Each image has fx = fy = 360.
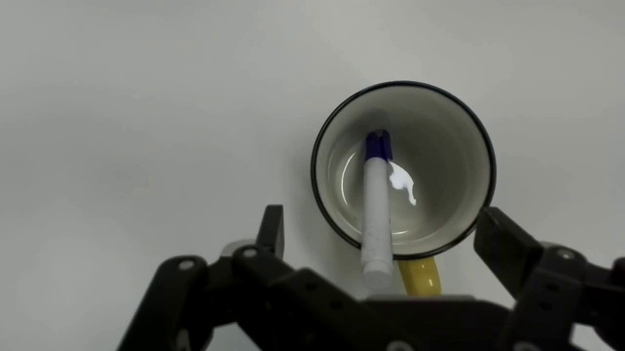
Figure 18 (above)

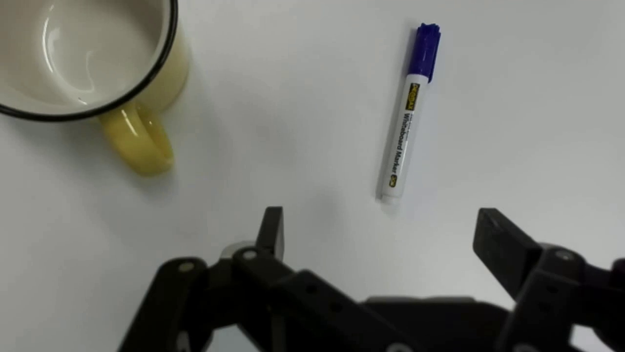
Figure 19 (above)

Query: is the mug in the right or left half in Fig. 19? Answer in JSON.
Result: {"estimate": "left"}
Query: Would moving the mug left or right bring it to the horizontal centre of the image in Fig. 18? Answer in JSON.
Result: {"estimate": "left"}
